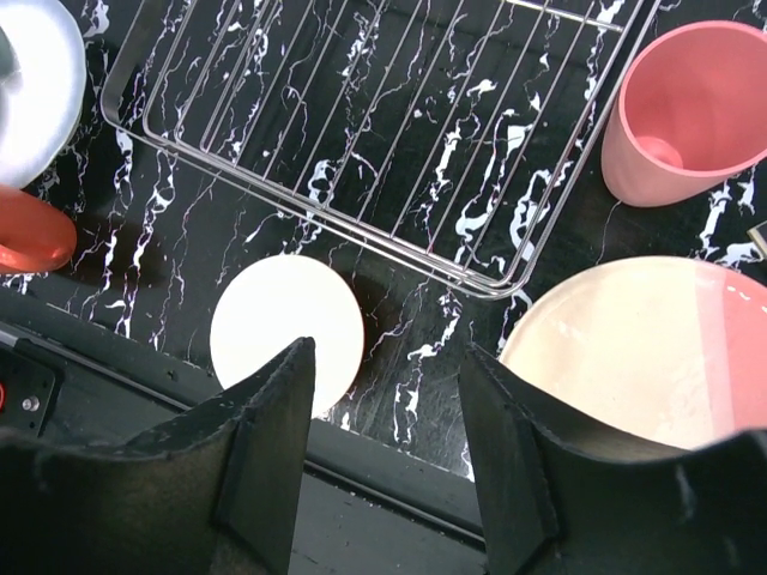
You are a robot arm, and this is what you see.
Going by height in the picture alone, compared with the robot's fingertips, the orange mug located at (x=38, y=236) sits higher.
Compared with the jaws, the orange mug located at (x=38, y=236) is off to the left.
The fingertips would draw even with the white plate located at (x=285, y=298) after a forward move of 13.8 cm.
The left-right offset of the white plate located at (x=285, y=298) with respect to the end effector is 7.3 cm to the left.
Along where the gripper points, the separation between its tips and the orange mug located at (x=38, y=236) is 22.3 cm.
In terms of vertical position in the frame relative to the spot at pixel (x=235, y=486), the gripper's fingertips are further up.
